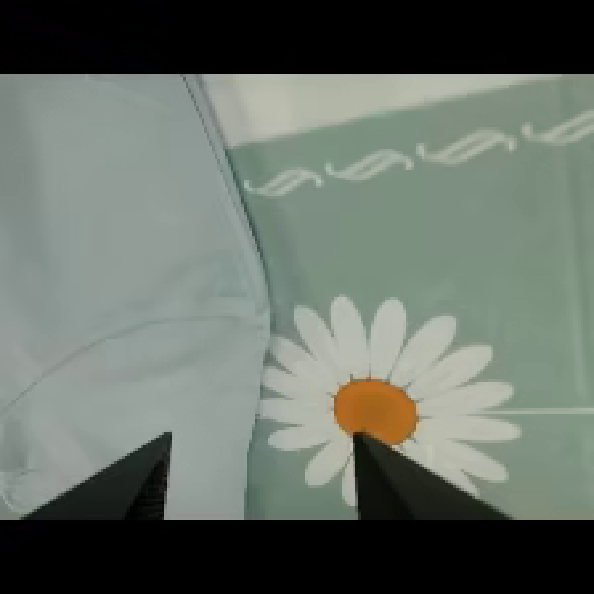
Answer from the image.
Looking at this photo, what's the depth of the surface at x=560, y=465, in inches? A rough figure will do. About 11 in.
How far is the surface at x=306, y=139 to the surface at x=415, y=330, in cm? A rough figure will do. About 10 cm.
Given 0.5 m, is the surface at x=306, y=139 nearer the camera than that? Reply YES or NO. YES.
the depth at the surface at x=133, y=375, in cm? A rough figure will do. About 35 cm.
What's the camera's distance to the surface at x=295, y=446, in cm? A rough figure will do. About 34 cm.
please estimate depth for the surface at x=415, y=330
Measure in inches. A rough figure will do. About 11 in.
